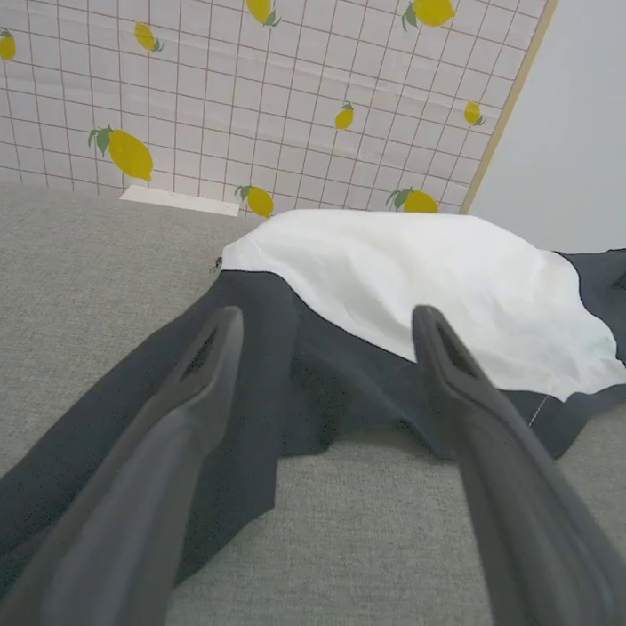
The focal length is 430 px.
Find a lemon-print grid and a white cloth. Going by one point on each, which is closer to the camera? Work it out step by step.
Lemon-print grid: at (216, 98), depth ≈ 77.4 cm
White cloth: at (366, 264), depth ≈ 26.8 cm
Depths: 26.8 < 77.4
Closer to the camera: white cloth
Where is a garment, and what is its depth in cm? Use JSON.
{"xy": [326, 387], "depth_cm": 21.0}
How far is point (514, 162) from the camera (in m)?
1.025
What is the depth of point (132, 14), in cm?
69.6
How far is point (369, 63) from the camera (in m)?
0.747
